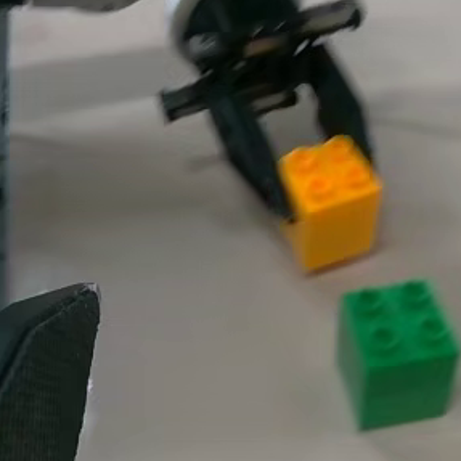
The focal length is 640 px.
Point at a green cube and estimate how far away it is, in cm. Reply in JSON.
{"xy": [397, 338], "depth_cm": 18.4}
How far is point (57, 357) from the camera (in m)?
0.081
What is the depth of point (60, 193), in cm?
30.7
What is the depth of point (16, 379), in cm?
6.8
